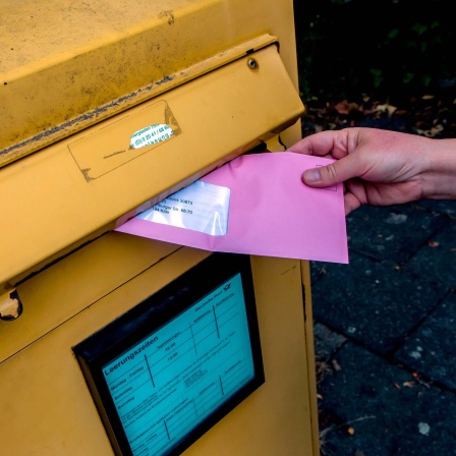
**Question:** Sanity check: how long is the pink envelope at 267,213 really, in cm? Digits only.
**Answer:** 21.5

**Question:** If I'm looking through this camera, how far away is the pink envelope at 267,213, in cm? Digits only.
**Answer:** 87.2

